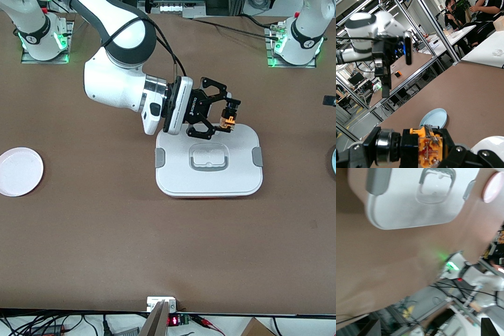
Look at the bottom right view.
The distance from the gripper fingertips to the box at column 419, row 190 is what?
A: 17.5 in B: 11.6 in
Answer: B
